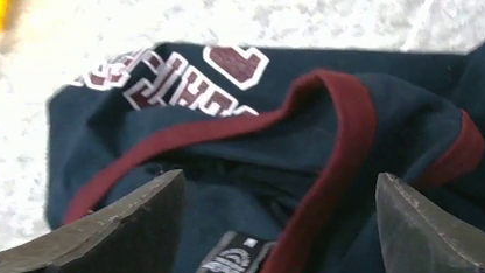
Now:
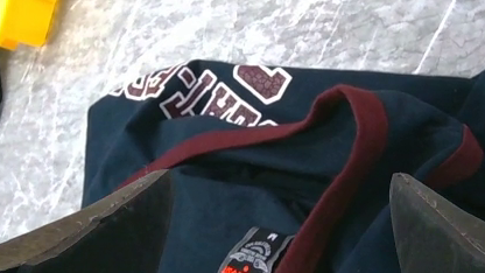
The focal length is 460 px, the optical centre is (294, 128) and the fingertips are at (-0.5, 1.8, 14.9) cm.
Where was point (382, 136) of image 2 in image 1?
[368, 127]
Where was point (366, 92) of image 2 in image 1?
[349, 77]
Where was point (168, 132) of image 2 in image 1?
[133, 125]
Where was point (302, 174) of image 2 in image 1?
[283, 169]
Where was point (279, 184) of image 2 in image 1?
[259, 179]
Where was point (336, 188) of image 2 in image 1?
[319, 189]
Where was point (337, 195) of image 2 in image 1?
[321, 197]
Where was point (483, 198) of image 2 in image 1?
out of view
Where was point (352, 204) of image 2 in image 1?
[338, 207]
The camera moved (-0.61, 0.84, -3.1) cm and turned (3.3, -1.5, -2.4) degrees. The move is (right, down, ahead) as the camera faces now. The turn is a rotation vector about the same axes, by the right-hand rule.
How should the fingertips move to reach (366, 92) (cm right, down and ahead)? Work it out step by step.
In image 1: (349, 77)
Lens distortion: small
Without the rotation = (349, 77) rotated by (-3.3, 1.5, 2.4) degrees = (363, 106)
Disparity in y = 106 - 92 = 14 px
Pixels from centre = 106 - 128 = -22 px
Depth = (focal length * move down - pixels from centre * move ahead) / disparity = (460 * 0.84 - (-22) * (-3.1)) / 14 = (386.4 - 68.2) / 14 = 318.2 / 14 = 22.7 cm
Right of the camera = (x - centre x) * depth / focal length = (366 - 294) * 22.7 / 460 = 3.6 cm
Down from the camera = (y - centre y) * depth / focal length = (92 - 128) * 22.7 / 460 = -1.8 cm
From the fingertips = (right, down, depth) - fingertips = (3.6, -1.8, 22.7) - (-0.5, 1.8, 14.9) = (4.1, -3.6, 7.8) cm
Between the fingers? no
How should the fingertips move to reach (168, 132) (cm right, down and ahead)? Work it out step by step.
In image 1: (133, 125)
Lens distortion: small
Without the rotation = (133, 125) rotated by (-3.3, 1.5, 2.4) degrees = (146, 145)
Disparity in x = 146 - 168 = -22 px
Pixels from centre = 146 - 294 = -148 px
Depth = (focal length * move right - pixels from centre * move ahead) / disparity = (460 * (-0.61) - (-148) * (-3.1)) / (-22) = (-280.6 - 458.8) / (-22) = -739.4 / (-22) = 33.6 cm
Right of the camera = (x - centre x) * depth / focal length = (168 - 294) * 33.6 / 460 = -9.2 cm
Down from the camera = (y - centre y) * depth / focal length = (132 - 128) * 33.6 / 460 = 0.3 cm
From the fingertips = (right, down, depth) - fingertips = (-9.2, 0.3, 33.6) - (-0.5, 1.8, 14.9) = (-8.7, -1.5, 18.7) cm
Between the fingers? no
